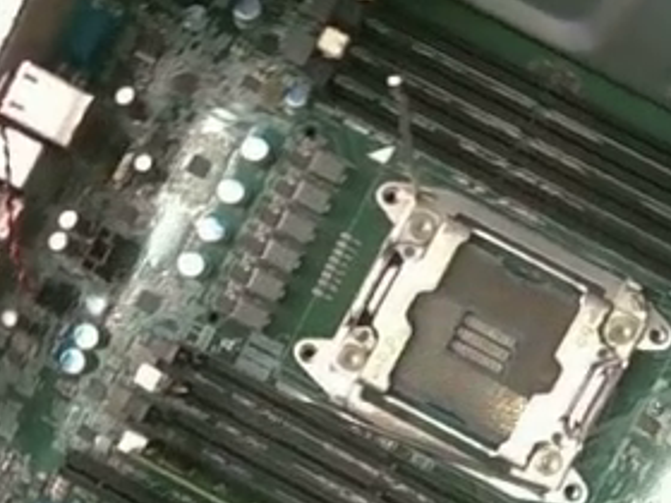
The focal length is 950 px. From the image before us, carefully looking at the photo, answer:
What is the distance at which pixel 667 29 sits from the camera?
26.7 cm

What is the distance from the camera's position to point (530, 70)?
1.007ft

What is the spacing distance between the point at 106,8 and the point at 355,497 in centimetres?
17.5

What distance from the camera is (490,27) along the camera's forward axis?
0.310m

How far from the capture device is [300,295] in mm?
303

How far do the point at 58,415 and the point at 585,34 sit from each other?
0.203m

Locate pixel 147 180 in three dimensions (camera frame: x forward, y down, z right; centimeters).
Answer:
(30.7, -2.2, -6.1)

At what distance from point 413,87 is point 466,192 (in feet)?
0.120

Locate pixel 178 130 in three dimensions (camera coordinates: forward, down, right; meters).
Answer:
(0.310, -0.038, -0.051)

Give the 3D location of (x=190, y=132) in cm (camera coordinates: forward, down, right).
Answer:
(30.9, -3.7, -4.7)

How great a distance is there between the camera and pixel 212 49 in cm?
31.2

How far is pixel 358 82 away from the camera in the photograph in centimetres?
30.7

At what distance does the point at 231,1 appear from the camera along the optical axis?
0.313 metres

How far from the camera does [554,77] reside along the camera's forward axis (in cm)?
30.8

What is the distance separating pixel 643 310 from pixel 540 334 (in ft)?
0.106

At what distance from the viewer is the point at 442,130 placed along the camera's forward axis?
307 millimetres

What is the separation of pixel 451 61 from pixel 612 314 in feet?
0.309

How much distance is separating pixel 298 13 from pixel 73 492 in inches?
6.72
